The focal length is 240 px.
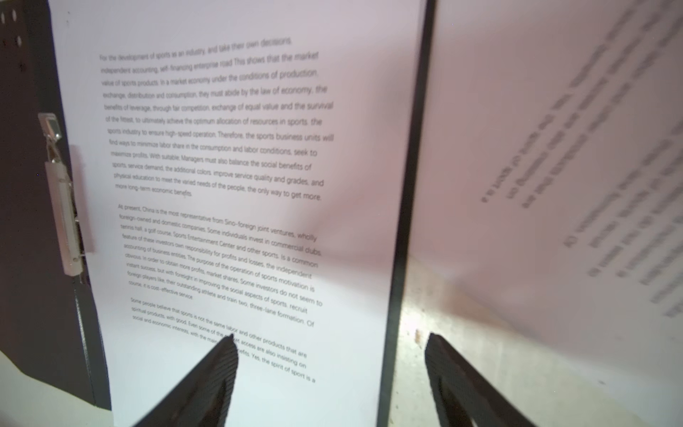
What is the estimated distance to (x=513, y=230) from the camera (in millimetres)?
97

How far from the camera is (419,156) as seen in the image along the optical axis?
0.338ft

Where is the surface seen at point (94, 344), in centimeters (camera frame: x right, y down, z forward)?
(-20.2, 10.5, 20.5)

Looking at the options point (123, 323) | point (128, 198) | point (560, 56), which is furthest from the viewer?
point (123, 323)

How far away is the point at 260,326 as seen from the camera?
0.481ft

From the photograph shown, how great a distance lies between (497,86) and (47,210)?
303 mm

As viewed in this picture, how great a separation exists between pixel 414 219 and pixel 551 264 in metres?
0.054

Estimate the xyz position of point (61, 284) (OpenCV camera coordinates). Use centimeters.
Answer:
(-22.6, 5.6, 20.1)

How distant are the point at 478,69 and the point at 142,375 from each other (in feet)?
0.950

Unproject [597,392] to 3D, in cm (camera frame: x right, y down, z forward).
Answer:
(11.0, 6.8, 9.8)

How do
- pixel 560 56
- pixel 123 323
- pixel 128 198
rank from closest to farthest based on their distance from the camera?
pixel 560 56 < pixel 128 198 < pixel 123 323

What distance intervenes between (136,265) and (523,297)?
231 millimetres

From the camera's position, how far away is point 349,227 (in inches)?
4.64

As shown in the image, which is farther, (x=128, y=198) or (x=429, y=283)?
(x=128, y=198)

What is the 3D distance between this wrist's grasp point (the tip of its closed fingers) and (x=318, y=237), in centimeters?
4.9

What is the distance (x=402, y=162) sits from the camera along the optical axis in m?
0.105

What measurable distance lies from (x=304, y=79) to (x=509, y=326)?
0.452ft

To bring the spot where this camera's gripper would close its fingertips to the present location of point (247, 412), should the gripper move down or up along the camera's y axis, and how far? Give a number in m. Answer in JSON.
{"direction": "down", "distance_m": 0.077}

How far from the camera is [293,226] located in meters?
0.127

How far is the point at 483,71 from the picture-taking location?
0.091 meters

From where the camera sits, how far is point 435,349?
8.6 centimetres

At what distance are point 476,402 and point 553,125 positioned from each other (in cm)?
9.1

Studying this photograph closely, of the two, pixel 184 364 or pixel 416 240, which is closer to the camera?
pixel 416 240

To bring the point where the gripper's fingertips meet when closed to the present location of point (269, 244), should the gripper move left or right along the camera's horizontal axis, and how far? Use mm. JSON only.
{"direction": "left", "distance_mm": 33}

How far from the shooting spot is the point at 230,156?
0.131 m

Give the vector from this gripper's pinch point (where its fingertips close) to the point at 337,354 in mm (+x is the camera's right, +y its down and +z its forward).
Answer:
(5, 23, 39)

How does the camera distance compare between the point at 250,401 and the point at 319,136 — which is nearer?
the point at 319,136
